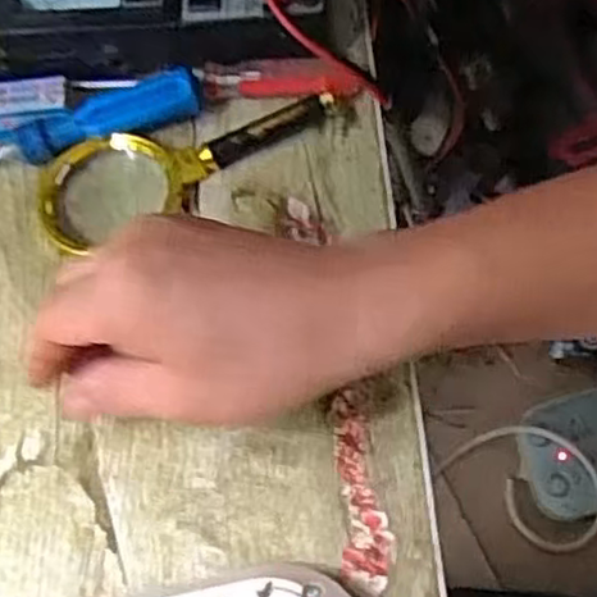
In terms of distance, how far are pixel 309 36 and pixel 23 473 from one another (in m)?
0.242

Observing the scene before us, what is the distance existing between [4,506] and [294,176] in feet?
0.658

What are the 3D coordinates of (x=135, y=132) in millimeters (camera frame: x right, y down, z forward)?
(-79, -81, 465)

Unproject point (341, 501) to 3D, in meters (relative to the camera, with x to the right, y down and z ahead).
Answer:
(0.018, 0.086, 0.376)

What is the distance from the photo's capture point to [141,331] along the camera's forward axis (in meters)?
0.335

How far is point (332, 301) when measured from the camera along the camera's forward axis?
32.9 centimetres

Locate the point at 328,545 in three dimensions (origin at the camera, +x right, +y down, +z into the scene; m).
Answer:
(0.013, 0.102, 0.369)

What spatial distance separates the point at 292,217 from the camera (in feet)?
1.467

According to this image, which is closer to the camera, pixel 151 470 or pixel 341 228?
pixel 151 470

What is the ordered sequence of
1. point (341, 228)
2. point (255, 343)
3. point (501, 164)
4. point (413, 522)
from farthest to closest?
point (501, 164) → point (341, 228) → point (413, 522) → point (255, 343)

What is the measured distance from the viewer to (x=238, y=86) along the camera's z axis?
47.3 cm

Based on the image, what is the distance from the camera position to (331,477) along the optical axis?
1.252ft

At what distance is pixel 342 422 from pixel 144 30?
0.722ft

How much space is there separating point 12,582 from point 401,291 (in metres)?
0.200

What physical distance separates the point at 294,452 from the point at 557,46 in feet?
2.152

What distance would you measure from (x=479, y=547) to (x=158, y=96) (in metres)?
0.535

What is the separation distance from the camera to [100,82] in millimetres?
487

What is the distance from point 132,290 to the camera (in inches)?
13.12

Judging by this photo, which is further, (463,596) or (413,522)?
(463,596)

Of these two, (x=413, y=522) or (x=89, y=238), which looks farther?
(x=89, y=238)

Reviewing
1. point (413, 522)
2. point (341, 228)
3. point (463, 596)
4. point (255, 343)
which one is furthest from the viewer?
point (463, 596)

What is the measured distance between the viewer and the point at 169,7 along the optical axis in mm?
459

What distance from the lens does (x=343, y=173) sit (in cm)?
45.3
